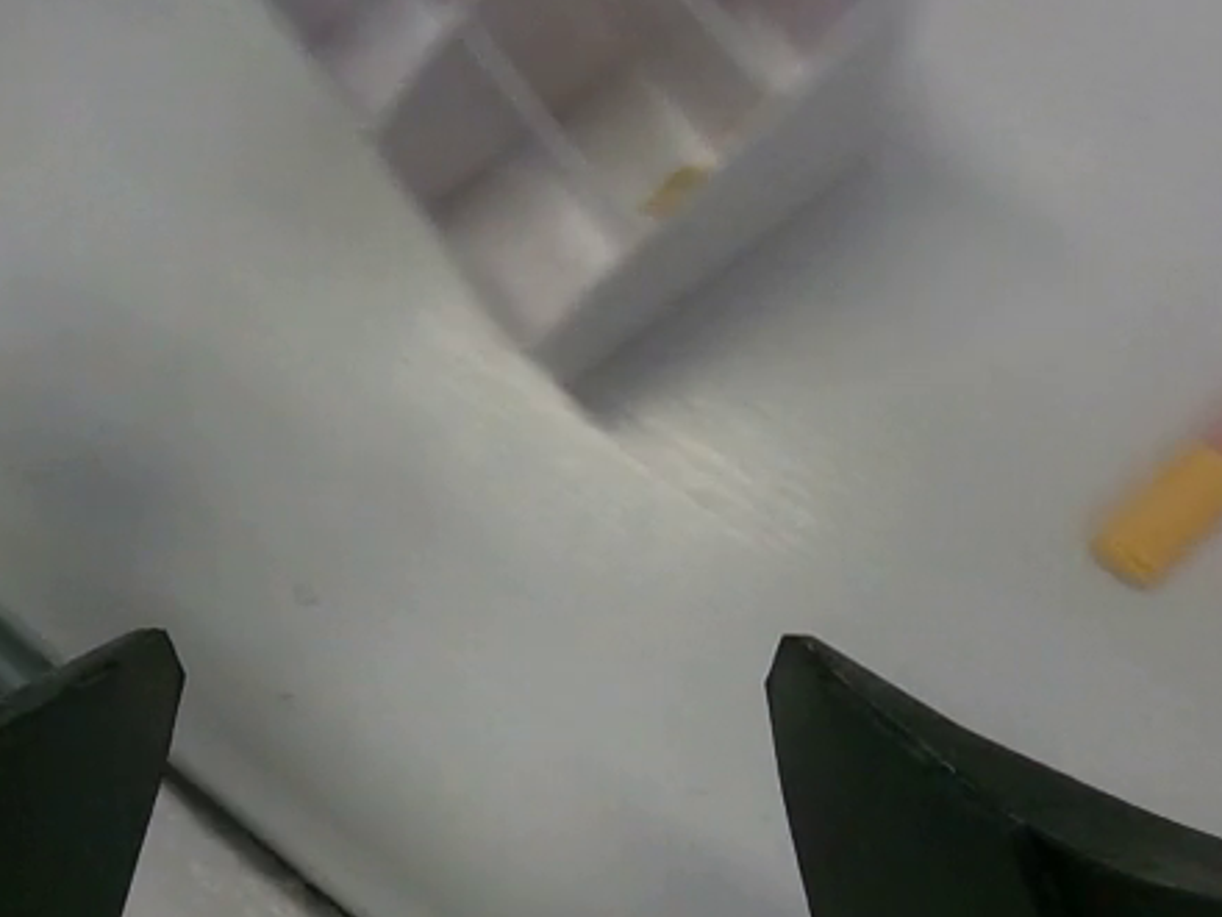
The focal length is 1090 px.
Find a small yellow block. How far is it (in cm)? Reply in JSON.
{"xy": [1198, 487], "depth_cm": 34.0}
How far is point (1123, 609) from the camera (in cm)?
35.0
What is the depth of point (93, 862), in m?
0.121
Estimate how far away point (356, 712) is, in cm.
41.5
